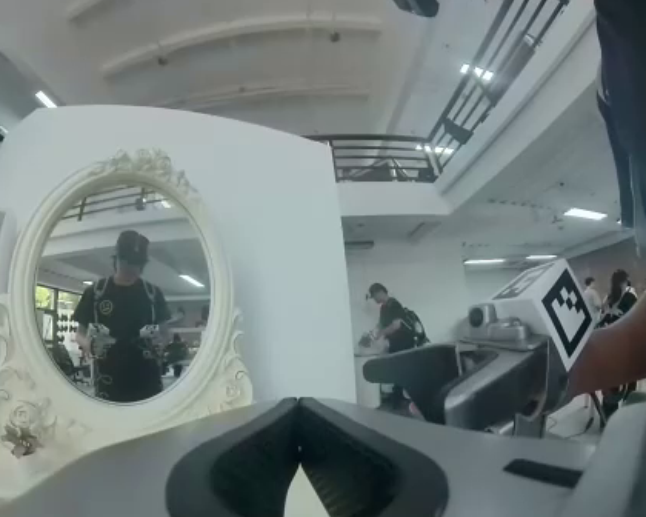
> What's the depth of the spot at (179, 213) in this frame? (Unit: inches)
24.2 in.
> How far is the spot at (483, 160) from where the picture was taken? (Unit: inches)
95.1 in.
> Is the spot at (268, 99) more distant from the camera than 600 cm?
No.
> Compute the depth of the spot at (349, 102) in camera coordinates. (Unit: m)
4.666 m.
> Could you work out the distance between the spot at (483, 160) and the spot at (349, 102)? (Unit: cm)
339.1 cm.
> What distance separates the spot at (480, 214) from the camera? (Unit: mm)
3336 mm.
